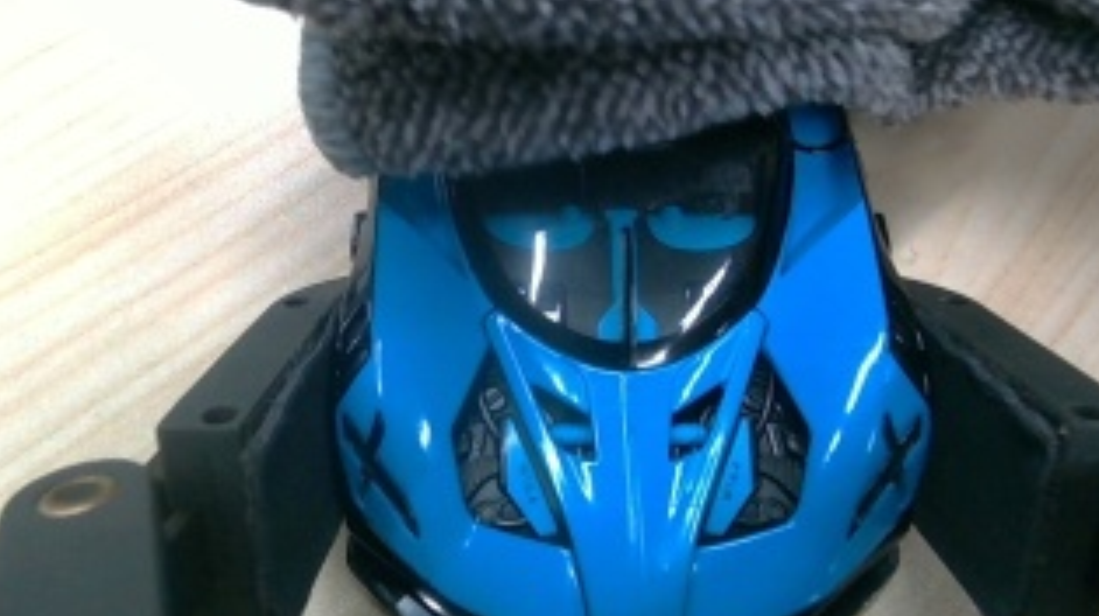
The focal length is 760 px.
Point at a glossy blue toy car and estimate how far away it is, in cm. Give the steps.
Location: (631, 411)
Endpoints: (343, 470), (918, 370)
Span in the image = √((918 - 343)² + (470 - 370)²) = 584 px
Physical span ≈ 5.8 cm
Distance = focal length · physical span / span in the image = 760 · 5.8 / 584 = 7.5 cm
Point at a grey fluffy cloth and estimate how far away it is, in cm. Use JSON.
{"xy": [561, 8], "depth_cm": 6.7}
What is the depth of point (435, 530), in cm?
7.1
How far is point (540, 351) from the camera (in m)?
0.08
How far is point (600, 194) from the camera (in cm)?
8.4
